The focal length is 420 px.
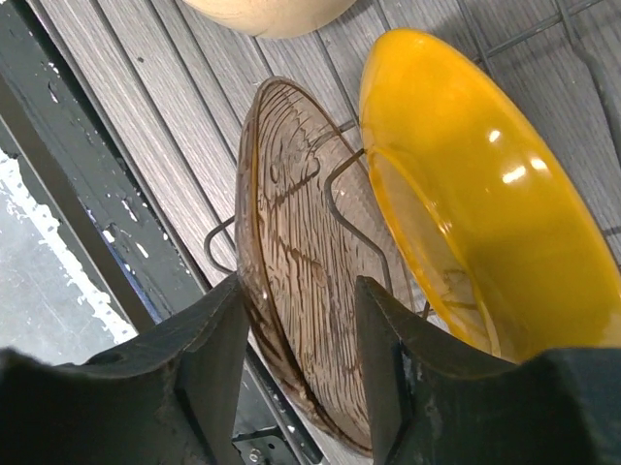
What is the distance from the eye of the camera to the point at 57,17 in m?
0.275

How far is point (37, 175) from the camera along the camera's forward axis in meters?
0.337

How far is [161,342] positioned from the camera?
8.2 centimetres

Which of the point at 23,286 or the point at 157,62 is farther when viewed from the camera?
the point at 23,286

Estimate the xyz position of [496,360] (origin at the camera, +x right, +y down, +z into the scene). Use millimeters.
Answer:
(33, 23, 73)

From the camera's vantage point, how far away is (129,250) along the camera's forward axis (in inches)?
13.08

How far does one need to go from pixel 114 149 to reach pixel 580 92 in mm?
286

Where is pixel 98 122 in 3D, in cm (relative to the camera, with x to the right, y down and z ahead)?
(-15.1, -7.8, 29.6)

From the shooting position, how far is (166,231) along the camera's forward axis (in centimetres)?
31.2

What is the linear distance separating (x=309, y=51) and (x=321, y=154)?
0.080 m

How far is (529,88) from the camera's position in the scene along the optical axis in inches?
7.51

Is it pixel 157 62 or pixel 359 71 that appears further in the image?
pixel 157 62

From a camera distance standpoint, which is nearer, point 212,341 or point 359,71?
point 212,341

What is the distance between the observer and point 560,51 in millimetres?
181

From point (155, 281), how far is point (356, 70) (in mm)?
226

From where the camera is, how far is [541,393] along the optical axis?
0.034 m

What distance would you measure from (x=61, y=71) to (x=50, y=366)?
1.052 ft
